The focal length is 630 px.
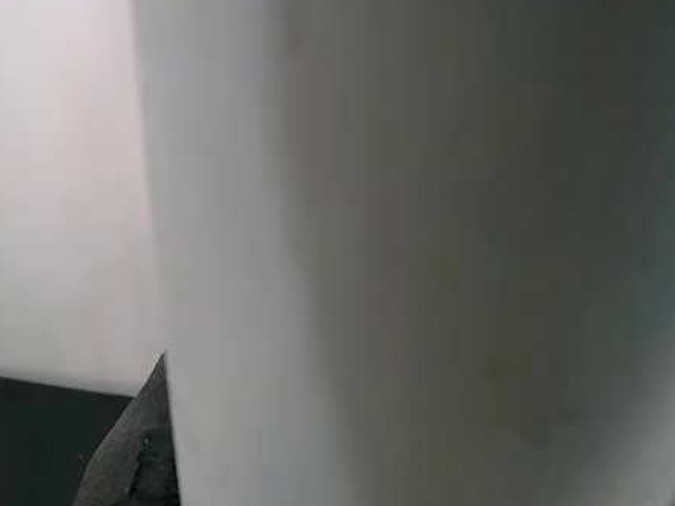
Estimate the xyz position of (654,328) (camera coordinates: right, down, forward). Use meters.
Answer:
(0.032, 0.008, 0.066)

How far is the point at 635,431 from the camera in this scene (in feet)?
0.21

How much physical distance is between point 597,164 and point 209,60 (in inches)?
2.87

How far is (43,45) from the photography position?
0.49m

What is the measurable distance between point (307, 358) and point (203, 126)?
64 mm

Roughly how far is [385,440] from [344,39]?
0.126 ft

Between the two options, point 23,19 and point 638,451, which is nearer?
point 638,451

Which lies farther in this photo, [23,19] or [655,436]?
[23,19]

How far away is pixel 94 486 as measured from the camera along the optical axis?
66 millimetres

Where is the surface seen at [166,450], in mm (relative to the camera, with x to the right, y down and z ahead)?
(-18, 21, 66)

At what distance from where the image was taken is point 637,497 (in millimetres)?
64

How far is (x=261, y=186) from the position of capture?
0.222ft

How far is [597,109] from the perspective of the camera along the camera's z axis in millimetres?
57

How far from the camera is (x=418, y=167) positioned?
5.6 cm

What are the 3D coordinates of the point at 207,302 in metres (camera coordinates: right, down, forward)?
(-0.014, 0.006, 0.068)

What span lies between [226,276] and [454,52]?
32 millimetres

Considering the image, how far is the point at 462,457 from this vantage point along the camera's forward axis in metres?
0.06

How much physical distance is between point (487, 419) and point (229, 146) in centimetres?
5.3

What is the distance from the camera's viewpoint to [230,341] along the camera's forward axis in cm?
6.4

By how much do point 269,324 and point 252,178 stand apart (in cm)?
2.1

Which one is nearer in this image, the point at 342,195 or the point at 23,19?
the point at 342,195
